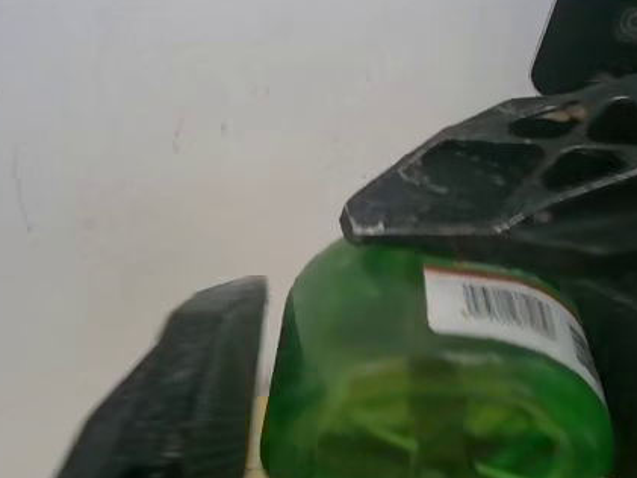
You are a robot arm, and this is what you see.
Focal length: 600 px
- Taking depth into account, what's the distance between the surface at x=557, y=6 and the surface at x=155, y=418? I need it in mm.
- 116 millimeters
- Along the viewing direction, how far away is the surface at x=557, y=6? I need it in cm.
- 12.7 centimeters
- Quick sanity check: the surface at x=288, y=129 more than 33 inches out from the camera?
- no
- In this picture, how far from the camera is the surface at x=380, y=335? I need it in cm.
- 7.3 centimeters
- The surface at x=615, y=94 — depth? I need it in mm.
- 90 millimeters
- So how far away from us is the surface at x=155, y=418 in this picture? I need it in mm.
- 64 millimeters
